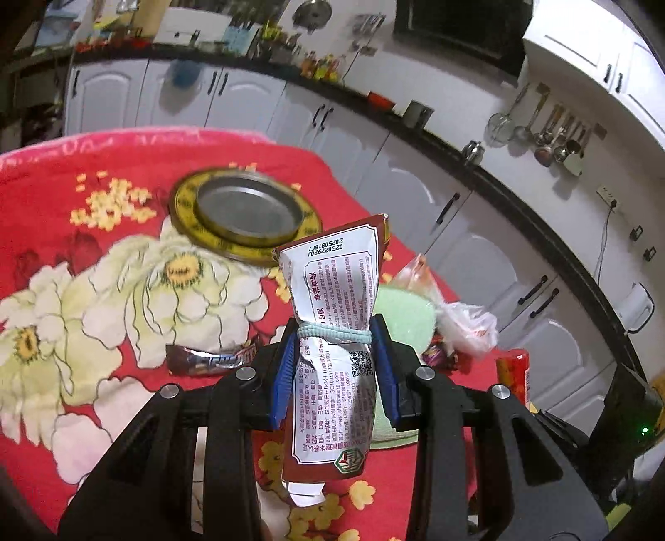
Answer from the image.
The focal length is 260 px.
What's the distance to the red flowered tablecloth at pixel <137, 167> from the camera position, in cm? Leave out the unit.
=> 26
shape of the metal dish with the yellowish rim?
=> round and shallow
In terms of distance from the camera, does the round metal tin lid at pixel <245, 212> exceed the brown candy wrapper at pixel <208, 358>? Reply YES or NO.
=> YES.
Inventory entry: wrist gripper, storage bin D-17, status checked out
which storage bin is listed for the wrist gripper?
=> The listed storage bin is D-17.
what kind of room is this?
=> a kitchen
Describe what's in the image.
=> A black gripper with blue pads holds a packet with red print on a white back and a pale band around it, above a table with a red floral cloth, with white cabinets and a dark counter behind.
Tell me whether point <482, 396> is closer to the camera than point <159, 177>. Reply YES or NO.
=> YES.
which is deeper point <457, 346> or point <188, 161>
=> point <188, 161>
